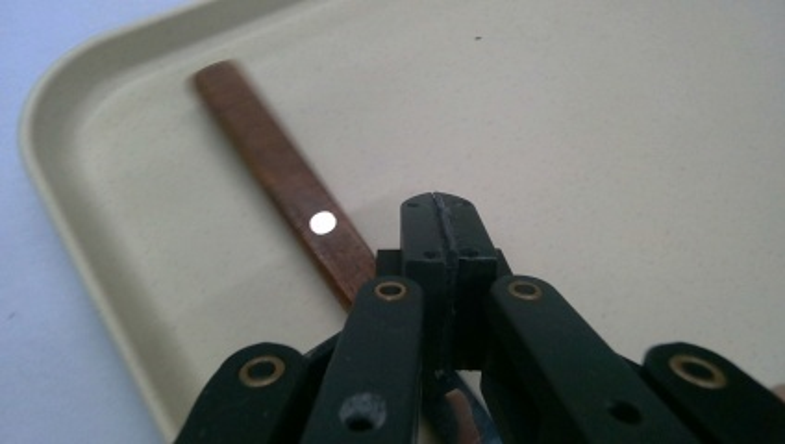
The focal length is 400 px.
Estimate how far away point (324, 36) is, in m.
0.143
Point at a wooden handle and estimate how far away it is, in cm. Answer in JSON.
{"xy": [339, 252], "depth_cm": 10.6}
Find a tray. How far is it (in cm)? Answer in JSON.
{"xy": [587, 115], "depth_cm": 14.4}
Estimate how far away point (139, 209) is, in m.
0.111
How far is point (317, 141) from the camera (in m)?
0.126
